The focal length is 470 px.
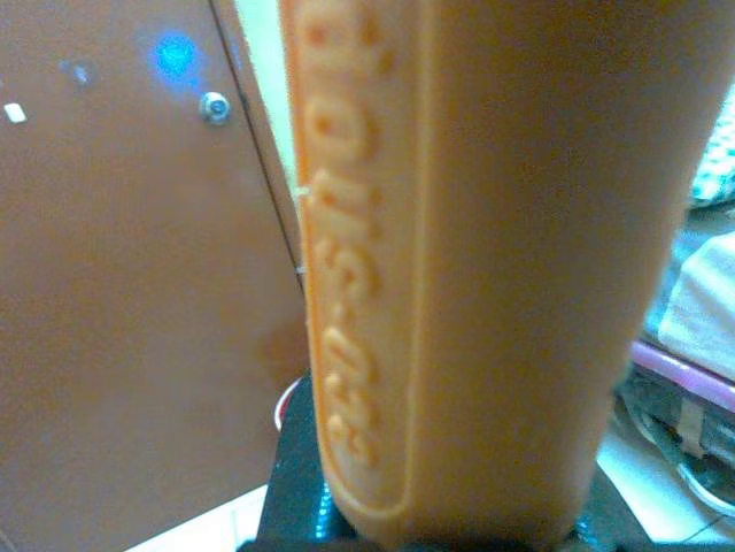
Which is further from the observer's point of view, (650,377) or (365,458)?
(650,377)

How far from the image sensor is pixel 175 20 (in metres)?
0.824

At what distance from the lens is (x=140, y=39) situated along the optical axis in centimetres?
81.5

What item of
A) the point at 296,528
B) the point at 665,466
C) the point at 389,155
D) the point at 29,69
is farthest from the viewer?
the point at 665,466

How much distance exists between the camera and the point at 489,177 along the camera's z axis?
0.045 meters

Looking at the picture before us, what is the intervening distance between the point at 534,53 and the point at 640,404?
1.067m

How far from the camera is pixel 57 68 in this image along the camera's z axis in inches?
30.85

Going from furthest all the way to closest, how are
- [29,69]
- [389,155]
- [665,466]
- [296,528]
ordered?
[665,466] → [29,69] → [296,528] → [389,155]

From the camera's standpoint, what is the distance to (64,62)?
785 mm

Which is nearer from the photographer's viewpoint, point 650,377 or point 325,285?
point 325,285

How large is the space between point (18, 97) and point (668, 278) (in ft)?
3.630

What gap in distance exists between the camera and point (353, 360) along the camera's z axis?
0.201 ft

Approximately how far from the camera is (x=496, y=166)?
44 millimetres

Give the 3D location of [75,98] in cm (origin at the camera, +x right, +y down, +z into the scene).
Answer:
(-51.0, -30.0, 80.6)

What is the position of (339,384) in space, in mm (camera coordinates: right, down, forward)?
(-4, 15, 65)

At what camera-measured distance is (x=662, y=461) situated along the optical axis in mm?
965

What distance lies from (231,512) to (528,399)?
1.289 meters

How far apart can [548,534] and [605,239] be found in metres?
0.044

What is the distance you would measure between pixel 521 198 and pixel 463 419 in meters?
0.028

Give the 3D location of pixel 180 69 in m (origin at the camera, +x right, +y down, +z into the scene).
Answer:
(-0.347, -0.370, 0.852)

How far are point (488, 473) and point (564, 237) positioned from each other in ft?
0.109

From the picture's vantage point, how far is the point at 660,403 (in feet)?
2.839

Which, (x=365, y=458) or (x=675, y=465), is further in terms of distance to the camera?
(x=675, y=465)
